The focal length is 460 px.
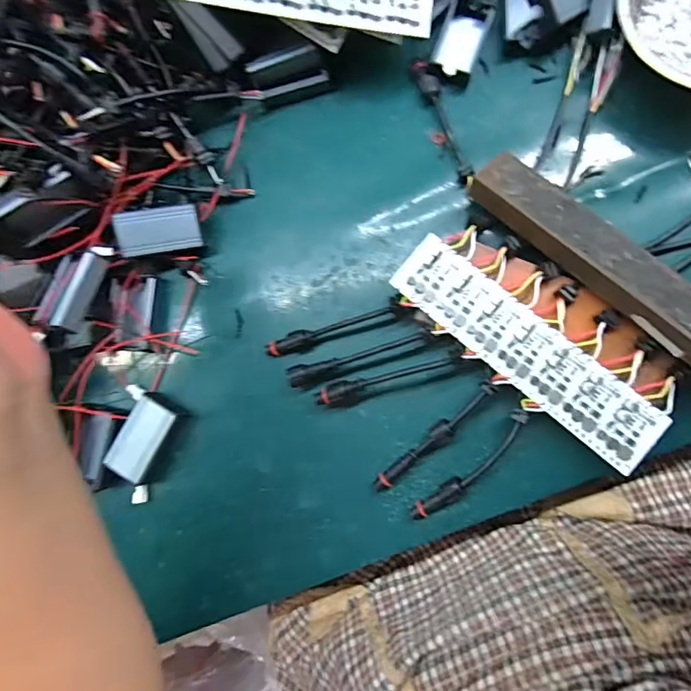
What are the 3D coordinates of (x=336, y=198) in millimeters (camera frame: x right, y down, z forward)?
(-5, -103, 318)

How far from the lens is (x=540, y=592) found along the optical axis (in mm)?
287

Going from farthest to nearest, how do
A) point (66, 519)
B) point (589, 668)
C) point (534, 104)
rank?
point (534, 104)
point (589, 668)
point (66, 519)

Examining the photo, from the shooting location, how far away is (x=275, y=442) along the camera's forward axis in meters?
0.317

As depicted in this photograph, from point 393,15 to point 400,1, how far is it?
0.033ft

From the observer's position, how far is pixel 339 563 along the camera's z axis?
0.972 ft

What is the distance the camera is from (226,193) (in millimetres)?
320

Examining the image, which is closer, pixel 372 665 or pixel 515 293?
pixel 515 293

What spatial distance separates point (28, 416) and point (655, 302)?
29.3 cm

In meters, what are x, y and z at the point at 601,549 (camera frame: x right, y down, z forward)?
(0.170, 0.134, 0.300)

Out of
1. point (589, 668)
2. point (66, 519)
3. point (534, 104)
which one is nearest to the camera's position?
point (66, 519)

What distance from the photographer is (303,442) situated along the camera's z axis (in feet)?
1.020

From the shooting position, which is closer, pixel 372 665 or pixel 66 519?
pixel 66 519

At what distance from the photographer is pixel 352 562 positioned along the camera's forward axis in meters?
0.292

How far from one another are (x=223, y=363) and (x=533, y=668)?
0.262 metres

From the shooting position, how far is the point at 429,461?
0.969 feet

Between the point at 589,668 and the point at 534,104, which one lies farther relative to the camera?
the point at 534,104

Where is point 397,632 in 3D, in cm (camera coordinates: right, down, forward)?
(3.7, 19.1, 32.1)

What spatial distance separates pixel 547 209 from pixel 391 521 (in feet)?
0.691

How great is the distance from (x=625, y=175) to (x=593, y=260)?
0.279ft

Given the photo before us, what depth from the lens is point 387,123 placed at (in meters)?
0.314

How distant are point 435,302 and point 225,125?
208 mm

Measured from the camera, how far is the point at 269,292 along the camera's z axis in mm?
322
